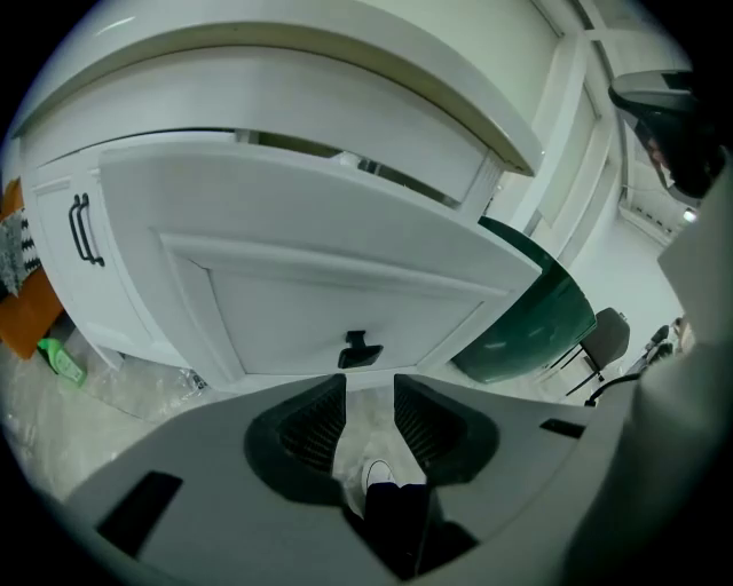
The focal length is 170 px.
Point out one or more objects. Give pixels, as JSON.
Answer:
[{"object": "white-toed shoe", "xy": [377, 472]}, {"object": "small dark handle", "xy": [357, 350]}, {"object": "curved white bench", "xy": [286, 81]}]

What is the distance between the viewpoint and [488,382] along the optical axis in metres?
0.75

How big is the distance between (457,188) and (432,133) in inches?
3.39

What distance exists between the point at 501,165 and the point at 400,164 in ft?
0.51

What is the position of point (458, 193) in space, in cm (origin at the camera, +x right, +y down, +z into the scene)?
(13.0, -13.7, 21.2)

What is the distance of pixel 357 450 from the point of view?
42.5 centimetres

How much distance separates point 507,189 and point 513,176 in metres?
0.10

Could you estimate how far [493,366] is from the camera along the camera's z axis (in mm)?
643

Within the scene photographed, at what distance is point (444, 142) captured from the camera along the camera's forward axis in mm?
156

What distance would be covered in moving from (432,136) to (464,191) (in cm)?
9.5

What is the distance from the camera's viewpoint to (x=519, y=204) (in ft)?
2.61

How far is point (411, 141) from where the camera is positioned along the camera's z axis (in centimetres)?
15.6

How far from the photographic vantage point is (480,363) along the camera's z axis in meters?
0.69

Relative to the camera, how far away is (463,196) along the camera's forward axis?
216mm

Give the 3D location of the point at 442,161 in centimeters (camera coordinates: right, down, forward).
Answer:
(9.3, -15.9, 17.6)
